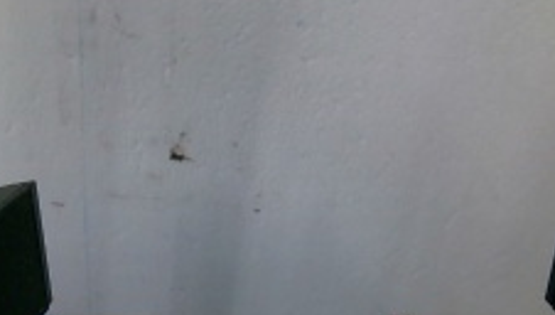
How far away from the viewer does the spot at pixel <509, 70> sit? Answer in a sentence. The camera is separated from the spot at pixel <509, 70> by 9.0 in.
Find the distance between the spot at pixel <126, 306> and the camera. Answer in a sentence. Seen from the camera, the spot at pixel <126, 306> lies at a depth of 9.4 in.
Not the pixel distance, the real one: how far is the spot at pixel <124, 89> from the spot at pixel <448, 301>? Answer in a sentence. Going straight from the spot at pixel <124, 89> to the spot at pixel <448, 301> covers 6.9 in.
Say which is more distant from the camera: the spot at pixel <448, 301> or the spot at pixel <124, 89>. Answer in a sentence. Of the pair the spot at pixel <448, 301> and the spot at pixel <124, 89>, the one farther out is the spot at pixel <448, 301>.
